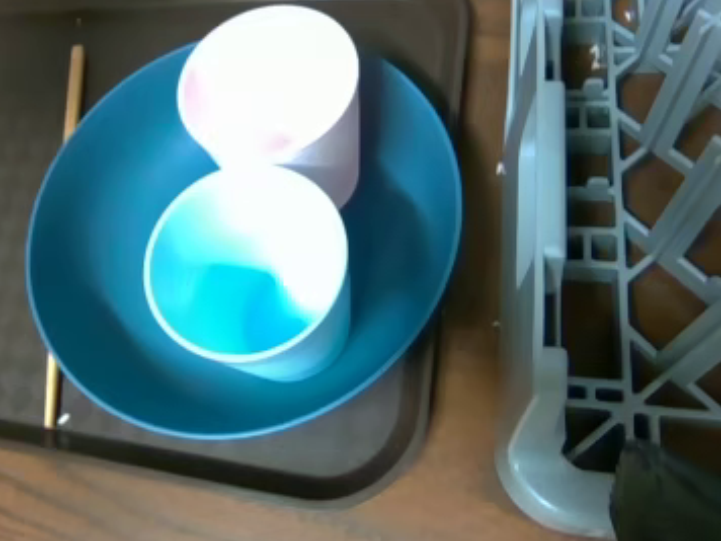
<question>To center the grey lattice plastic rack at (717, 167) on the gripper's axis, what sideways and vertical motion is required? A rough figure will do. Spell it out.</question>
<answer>six inches to the right, zero inches up</answer>
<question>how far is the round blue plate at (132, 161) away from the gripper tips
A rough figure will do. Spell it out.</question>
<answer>eleven inches</answer>
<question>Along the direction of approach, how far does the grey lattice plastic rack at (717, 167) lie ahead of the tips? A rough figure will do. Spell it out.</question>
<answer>six inches</answer>
